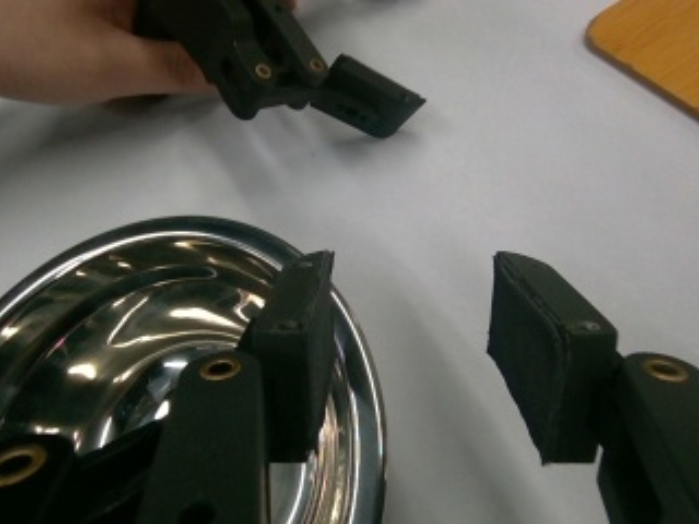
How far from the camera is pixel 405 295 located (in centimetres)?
16.8

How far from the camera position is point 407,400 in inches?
5.99

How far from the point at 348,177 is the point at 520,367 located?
12.9 centimetres

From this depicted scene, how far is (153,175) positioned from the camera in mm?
229

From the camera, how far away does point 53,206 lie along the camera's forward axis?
237mm

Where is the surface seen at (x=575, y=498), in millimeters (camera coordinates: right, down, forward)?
(63, 66, 128)

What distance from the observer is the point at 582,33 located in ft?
0.66

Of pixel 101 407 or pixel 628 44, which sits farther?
pixel 628 44

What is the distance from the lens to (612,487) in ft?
0.21

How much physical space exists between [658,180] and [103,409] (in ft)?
0.67

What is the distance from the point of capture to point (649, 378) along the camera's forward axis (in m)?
0.06

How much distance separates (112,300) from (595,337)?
0.14 m

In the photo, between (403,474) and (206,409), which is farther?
(403,474)

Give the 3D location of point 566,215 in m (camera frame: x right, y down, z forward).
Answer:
(0.078, -0.017, 0.165)

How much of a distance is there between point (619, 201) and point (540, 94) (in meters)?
0.06

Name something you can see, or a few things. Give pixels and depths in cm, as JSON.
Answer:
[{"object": "shiny steel bowl", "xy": [129, 328], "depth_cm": 16.2}]

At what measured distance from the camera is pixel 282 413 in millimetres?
76

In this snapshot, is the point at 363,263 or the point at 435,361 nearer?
the point at 435,361
